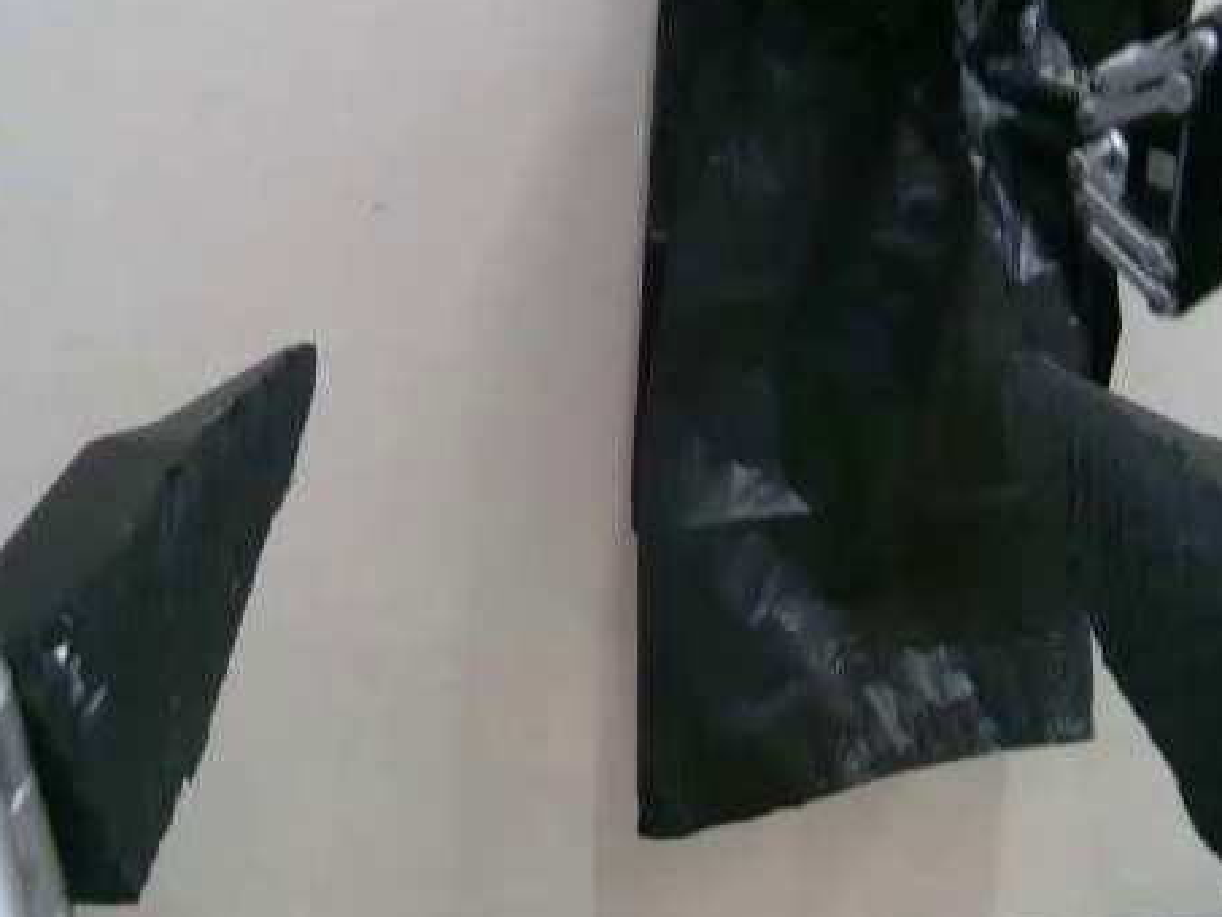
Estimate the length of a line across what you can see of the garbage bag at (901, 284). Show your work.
Physical span: about 27.0 cm
Edge pixels: (646, 270), (1115, 297)
Span in the image = sqrt((1115 - 646)^2 + (297 - 270)^2) = 470 px
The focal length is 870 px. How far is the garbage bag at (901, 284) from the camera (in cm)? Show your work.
Distance from the camera = focal length * physical span / span in the image = 870 * 27.0 / 470 = 50.0 cm
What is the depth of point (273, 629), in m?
0.562
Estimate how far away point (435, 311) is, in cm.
53.1
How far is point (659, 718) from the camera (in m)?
0.493
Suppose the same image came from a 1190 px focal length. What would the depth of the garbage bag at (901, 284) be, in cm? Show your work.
Distance from the camera = focal length * physical span / span in the image = 1190 * 27.0 / 470 = 68.4 cm
